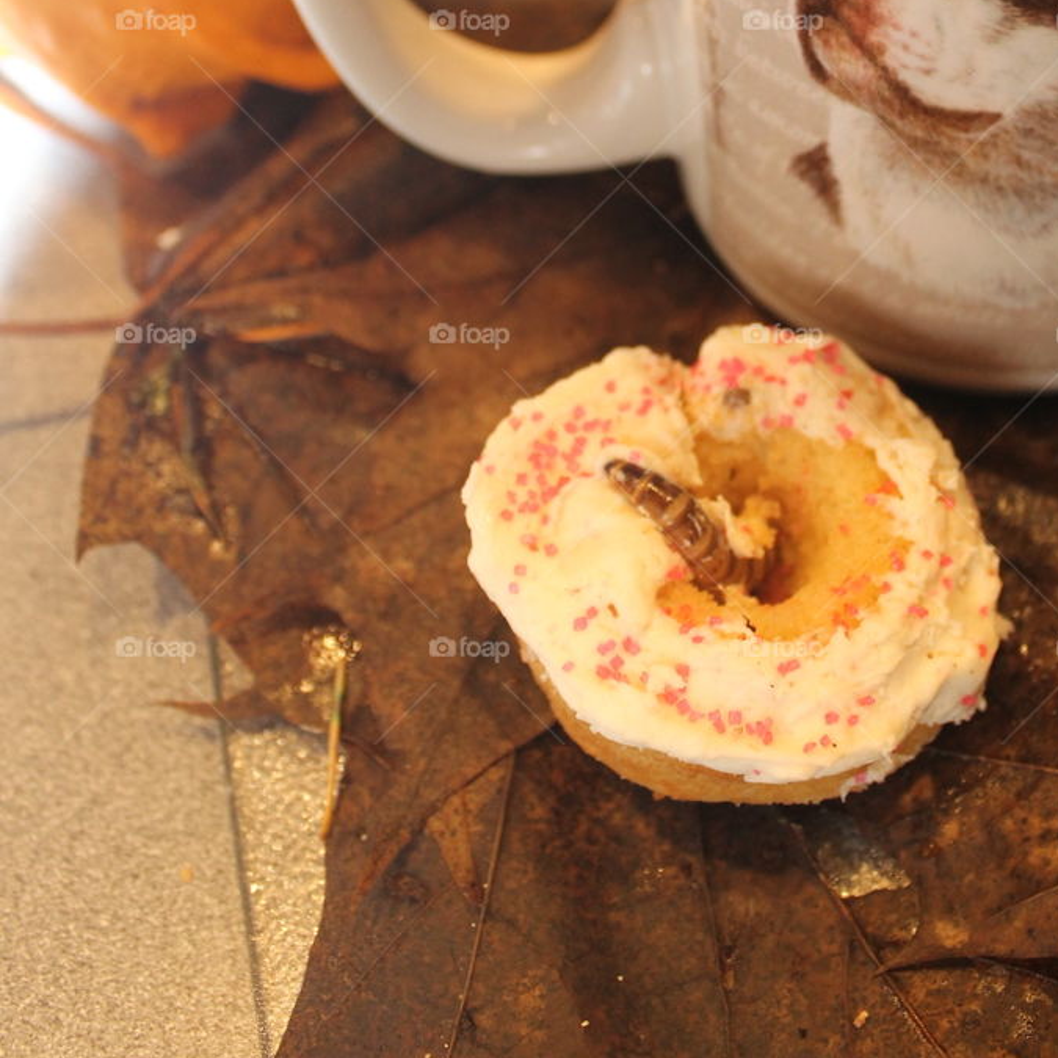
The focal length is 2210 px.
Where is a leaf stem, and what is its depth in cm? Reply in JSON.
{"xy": [333, 743], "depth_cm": 22.8}
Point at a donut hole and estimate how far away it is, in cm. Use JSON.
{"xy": [806, 527], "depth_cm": 22.5}
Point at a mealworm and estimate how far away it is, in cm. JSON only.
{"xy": [687, 529], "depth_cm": 21.5}
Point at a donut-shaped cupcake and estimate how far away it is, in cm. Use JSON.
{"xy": [737, 566], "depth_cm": 22.0}
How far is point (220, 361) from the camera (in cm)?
26.2
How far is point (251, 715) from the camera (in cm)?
23.4
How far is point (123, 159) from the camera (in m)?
0.298
